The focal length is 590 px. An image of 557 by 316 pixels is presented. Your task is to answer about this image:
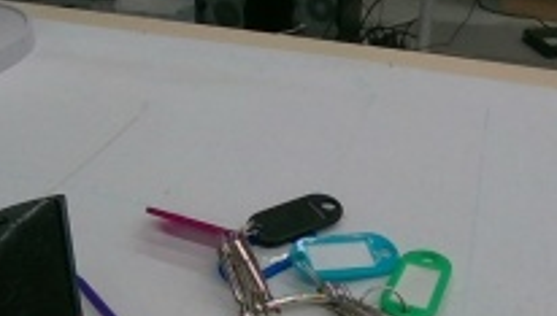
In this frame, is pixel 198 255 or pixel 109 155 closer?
pixel 198 255

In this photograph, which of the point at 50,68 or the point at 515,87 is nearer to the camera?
the point at 515,87

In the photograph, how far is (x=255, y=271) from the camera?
228 mm

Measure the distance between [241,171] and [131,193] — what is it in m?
0.057

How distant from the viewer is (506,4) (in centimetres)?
237.2

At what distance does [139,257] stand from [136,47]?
24.3 cm

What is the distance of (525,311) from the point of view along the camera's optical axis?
0.222m

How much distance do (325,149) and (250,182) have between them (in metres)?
0.051

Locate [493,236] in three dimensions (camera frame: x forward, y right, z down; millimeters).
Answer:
(260, 96, 35)

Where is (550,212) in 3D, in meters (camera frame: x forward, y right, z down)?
(0.274, 0.129, 0.026)

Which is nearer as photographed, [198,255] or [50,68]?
[198,255]

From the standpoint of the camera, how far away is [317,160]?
31.5 cm

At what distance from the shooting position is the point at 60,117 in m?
0.359

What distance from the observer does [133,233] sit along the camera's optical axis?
0.872ft

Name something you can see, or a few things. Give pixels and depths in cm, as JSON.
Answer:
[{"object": "white mat", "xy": [531, 206], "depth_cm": 27.8}]

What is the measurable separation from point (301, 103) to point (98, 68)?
0.497 feet

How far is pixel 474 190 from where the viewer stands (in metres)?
0.290

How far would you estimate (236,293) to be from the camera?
224mm
